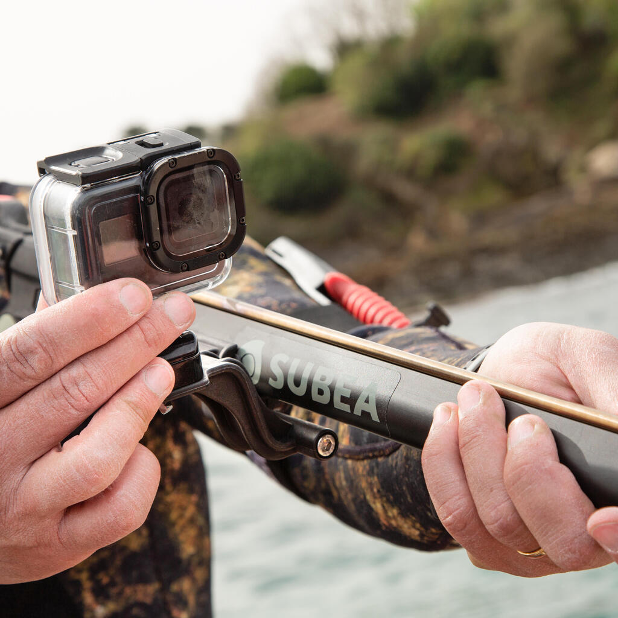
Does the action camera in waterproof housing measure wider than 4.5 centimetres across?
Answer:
yes
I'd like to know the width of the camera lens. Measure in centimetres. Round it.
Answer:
about 3 centimetres
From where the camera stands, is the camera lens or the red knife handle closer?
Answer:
the camera lens
